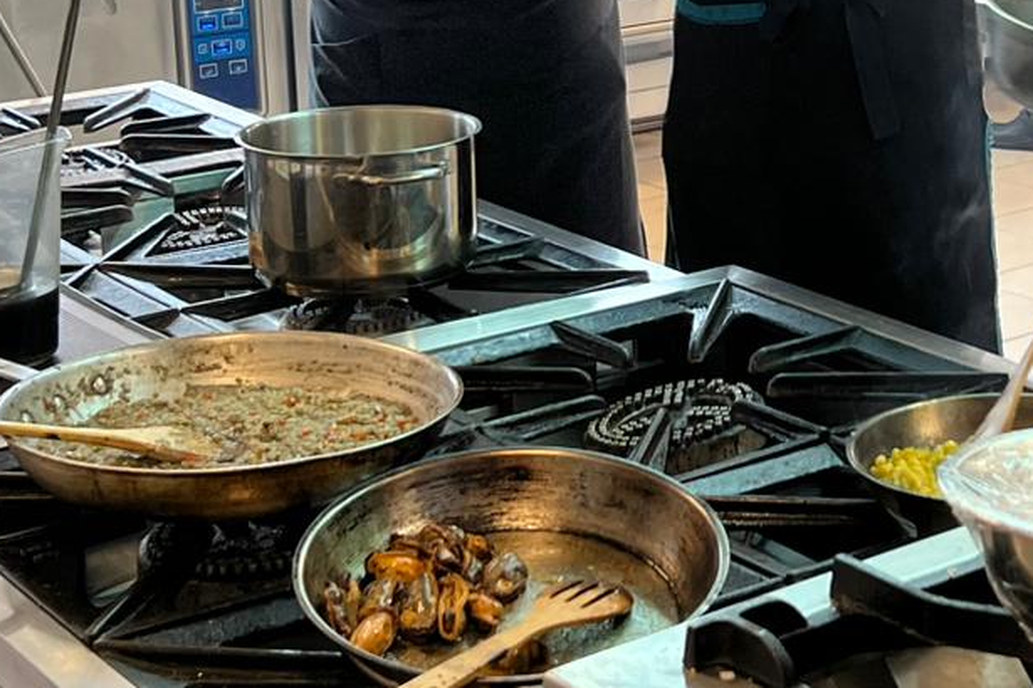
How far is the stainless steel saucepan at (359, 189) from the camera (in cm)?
175.7
